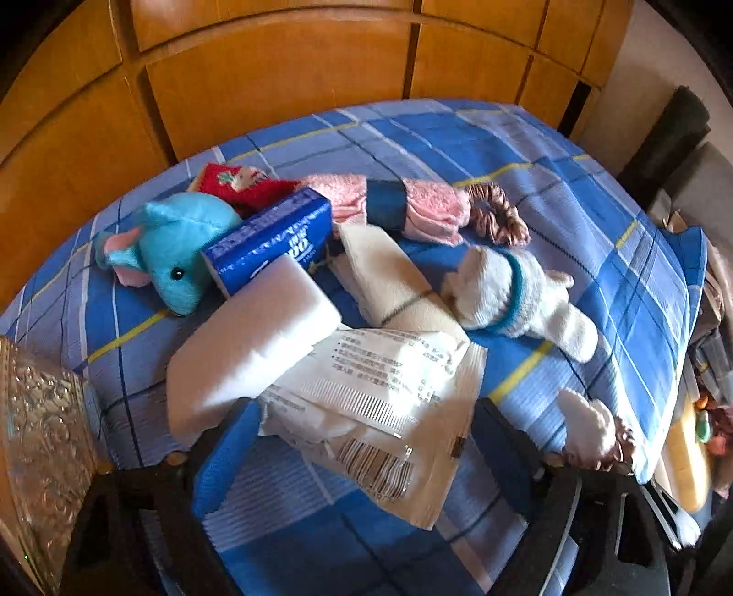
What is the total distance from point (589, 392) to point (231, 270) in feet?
0.77

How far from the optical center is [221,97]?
0.754ft

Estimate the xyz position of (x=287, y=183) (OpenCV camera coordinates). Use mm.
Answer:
(-57, -101, 186)

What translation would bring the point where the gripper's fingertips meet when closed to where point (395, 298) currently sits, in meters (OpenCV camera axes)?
(0.016, -0.046, 0.015)

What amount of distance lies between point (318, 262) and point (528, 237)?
17.3 cm

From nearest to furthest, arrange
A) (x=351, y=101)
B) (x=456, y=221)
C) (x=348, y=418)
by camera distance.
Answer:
(x=348, y=418) < (x=456, y=221) < (x=351, y=101)

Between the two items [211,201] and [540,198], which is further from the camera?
[540,198]

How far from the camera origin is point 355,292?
0.505 ft

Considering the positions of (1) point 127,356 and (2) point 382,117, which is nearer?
(1) point 127,356

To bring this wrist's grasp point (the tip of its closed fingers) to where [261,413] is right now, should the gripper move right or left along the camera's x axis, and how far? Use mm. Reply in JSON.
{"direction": "left", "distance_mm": 43}

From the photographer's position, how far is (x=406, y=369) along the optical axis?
0.11 m

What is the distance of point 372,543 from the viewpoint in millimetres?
106

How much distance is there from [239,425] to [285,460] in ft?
0.17

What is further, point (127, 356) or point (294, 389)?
point (127, 356)

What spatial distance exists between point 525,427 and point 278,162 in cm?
29.9

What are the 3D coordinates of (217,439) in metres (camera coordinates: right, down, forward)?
(-0.047, 0.038, 0.075)

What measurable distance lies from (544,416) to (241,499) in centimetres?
17.8

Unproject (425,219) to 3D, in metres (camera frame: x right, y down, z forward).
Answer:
(0.040, -0.065, 0.173)

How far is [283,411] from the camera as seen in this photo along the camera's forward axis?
105 mm

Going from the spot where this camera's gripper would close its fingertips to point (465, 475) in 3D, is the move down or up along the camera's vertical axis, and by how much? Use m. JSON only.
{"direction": "down", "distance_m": 0.046}

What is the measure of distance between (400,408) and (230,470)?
66 millimetres

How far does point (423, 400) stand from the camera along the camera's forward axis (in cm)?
10.7

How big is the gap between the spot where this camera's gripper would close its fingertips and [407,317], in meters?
0.04

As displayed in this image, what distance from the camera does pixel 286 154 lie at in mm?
245

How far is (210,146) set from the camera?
27.6 cm

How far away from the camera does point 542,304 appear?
14.6cm

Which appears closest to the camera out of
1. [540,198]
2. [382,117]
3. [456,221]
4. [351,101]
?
[456,221]
